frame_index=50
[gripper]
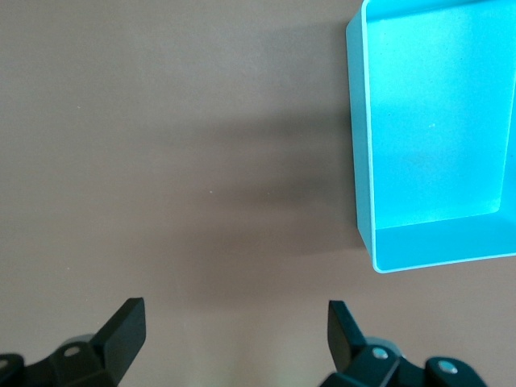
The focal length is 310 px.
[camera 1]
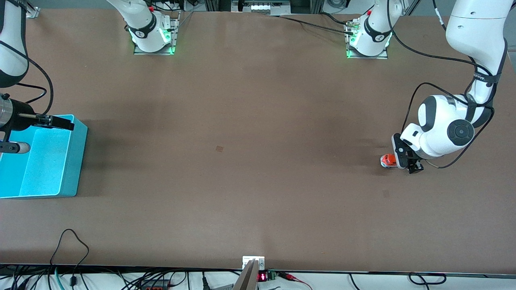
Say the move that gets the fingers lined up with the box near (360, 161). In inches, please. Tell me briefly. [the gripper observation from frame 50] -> Move 5.7 inches to the right and 2.9 inches up to align with the box near (360, 161).
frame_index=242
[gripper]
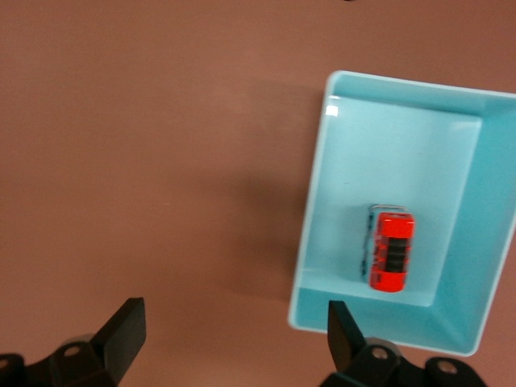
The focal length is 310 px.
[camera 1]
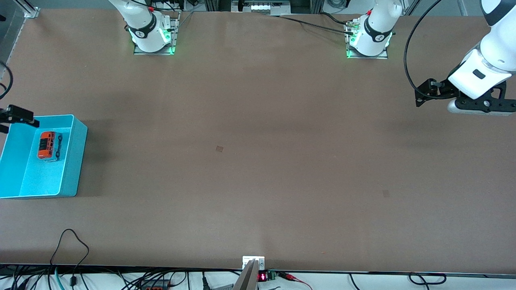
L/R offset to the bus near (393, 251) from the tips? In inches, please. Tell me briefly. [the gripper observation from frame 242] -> Maybe 7.6 inches to the right.
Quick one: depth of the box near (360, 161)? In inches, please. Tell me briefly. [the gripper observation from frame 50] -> Depth: 16.0 inches.
